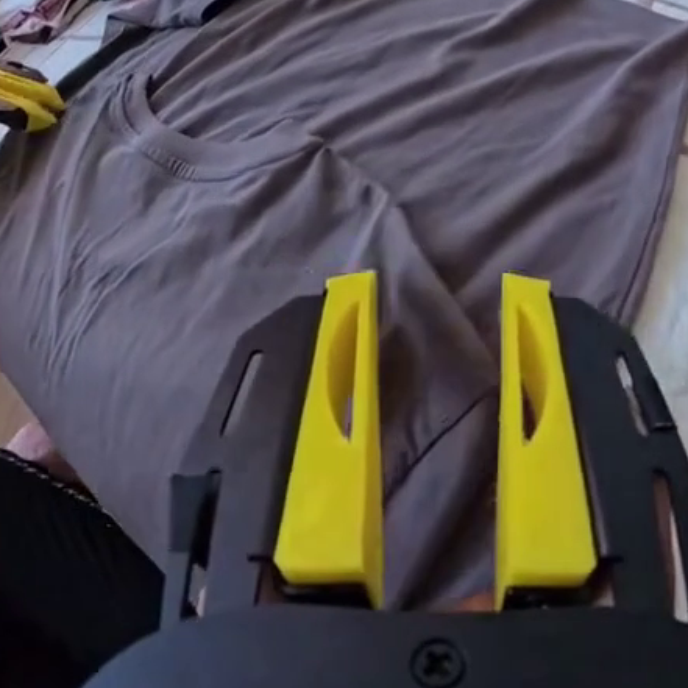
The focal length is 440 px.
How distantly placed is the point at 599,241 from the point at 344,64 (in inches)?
8.35

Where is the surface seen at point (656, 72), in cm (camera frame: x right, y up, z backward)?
(18.4, 17.2, -19.1)

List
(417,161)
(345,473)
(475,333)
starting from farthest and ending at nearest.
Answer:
(417,161), (475,333), (345,473)

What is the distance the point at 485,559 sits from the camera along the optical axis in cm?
14.8

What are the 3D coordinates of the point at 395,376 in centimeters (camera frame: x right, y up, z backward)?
(2.0, -1.3, -17.4)

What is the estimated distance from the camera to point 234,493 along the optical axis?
7.4 centimetres

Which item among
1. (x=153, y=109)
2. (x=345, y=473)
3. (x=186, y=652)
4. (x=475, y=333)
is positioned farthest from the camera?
(x=153, y=109)

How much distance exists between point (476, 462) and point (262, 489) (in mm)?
102

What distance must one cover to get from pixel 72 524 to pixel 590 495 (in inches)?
14.85

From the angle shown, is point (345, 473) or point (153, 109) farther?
point (153, 109)

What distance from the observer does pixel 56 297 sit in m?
0.277

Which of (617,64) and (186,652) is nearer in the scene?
(186,652)

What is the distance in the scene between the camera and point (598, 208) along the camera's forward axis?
18.0cm

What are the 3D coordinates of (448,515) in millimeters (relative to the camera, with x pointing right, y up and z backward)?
(37, -64, -151)

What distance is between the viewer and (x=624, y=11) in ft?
0.752

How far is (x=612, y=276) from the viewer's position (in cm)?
16.5

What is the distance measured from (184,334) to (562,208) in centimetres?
19.8

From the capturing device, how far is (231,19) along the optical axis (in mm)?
334

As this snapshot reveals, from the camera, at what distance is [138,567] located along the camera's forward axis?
281 mm

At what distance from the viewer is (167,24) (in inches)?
14.19

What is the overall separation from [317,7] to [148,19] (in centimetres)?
20.6

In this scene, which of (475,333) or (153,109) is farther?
(153,109)

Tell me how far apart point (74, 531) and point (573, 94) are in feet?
1.532
